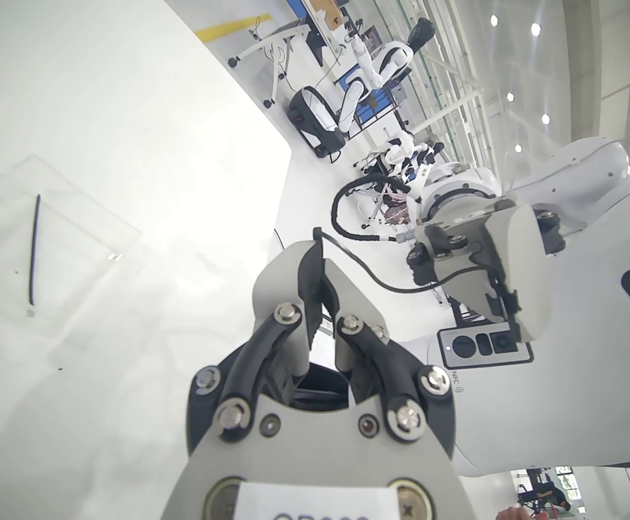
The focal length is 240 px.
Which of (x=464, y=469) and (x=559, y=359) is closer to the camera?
(x=559, y=359)

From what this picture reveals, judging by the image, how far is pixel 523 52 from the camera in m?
3.669

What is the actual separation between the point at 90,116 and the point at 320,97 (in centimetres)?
264.2

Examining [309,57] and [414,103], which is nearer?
[309,57]

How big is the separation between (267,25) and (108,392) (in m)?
4.442

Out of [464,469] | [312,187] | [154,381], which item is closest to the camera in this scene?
[154,381]

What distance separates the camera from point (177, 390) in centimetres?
21.2

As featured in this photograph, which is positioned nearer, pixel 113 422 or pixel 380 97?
pixel 113 422

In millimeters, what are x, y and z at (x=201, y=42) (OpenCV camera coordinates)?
(-257, -462, 468)

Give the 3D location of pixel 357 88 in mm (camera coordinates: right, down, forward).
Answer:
(359, -1724, 2312)

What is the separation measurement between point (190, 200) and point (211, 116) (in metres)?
0.206

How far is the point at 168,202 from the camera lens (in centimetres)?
28.1

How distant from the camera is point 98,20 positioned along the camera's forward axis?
10.93 inches

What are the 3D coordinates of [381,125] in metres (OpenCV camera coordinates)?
(1.250, -2.804, 4.843)

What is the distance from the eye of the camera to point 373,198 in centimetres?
359.6

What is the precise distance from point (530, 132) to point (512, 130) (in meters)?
0.433

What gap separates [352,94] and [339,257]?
168.9 cm

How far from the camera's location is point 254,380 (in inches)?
2.68

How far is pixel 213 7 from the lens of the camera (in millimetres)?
2049

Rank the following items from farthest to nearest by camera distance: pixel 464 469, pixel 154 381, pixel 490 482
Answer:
1. pixel 490 482
2. pixel 464 469
3. pixel 154 381

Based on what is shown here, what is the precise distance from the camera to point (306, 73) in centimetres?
356.5

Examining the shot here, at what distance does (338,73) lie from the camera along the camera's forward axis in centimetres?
442.8

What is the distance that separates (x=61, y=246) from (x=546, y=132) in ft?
21.725
